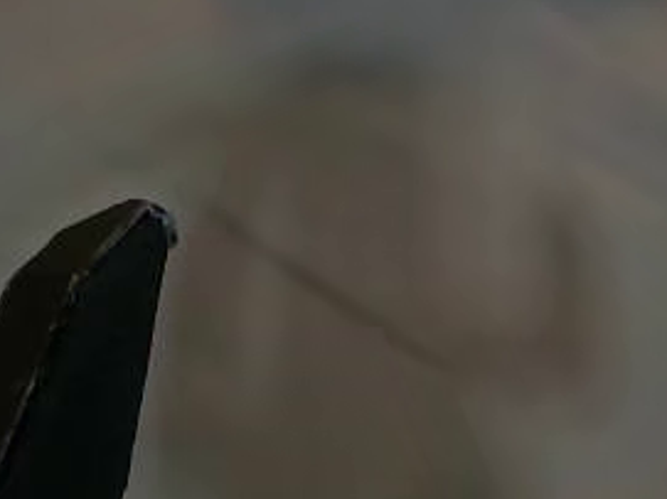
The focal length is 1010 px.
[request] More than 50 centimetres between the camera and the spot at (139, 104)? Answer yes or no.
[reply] no
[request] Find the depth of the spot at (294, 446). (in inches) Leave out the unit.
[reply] 9.5
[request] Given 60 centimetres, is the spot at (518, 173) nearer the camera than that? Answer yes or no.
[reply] yes
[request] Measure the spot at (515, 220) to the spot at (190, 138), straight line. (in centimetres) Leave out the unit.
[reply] 8.8
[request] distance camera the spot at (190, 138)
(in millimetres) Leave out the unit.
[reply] 269
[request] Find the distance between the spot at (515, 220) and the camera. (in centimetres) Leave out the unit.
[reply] 25.4
